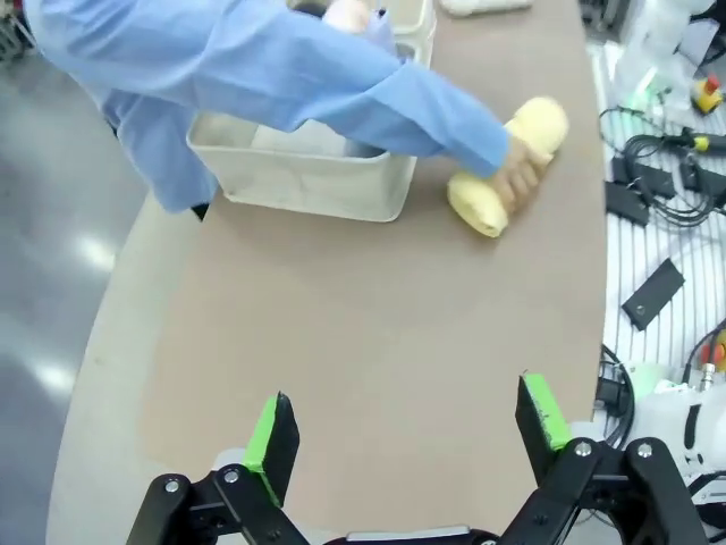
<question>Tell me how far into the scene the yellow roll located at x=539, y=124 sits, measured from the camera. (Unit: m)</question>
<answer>0.503</answer>
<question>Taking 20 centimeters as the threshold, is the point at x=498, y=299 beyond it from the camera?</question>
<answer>yes</answer>
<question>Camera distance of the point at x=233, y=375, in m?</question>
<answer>0.514</answer>
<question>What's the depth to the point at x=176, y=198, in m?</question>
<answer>0.666</answer>
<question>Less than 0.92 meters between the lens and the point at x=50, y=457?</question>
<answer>no</answer>
